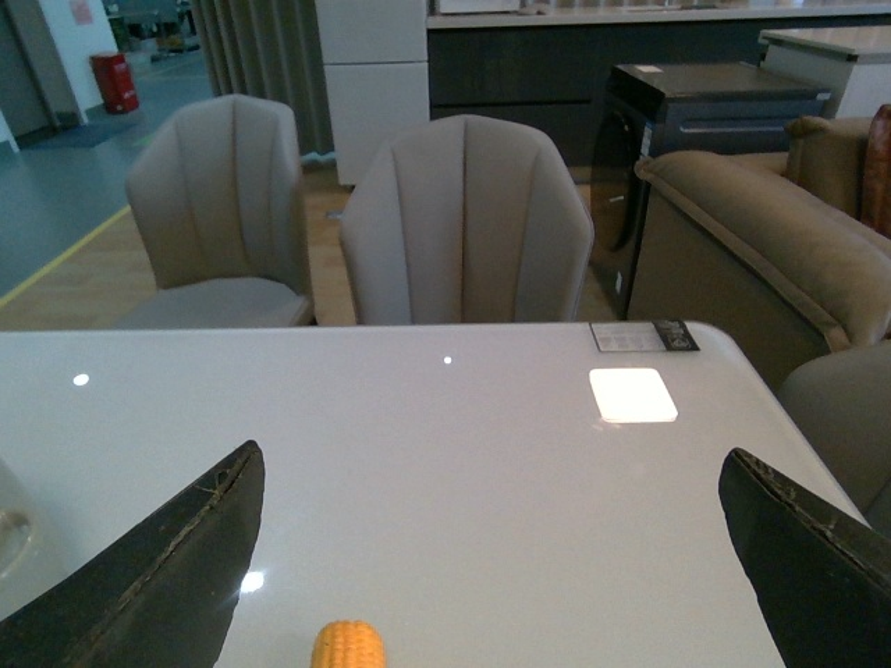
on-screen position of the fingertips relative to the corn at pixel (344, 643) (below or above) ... above
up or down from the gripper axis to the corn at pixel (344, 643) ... down
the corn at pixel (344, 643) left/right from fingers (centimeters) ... 7.6 left
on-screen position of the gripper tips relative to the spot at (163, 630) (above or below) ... above
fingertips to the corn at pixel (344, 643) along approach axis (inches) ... 5.5
